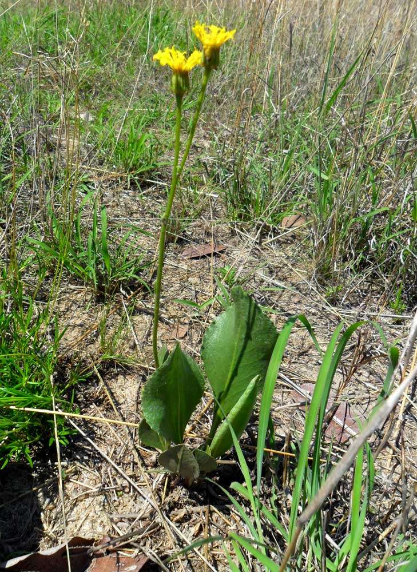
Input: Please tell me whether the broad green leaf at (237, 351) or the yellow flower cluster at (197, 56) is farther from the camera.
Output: The broad green leaf.
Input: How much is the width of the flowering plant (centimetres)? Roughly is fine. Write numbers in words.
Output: Eight centimetres.
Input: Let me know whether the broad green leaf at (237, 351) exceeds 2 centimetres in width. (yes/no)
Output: Yes.
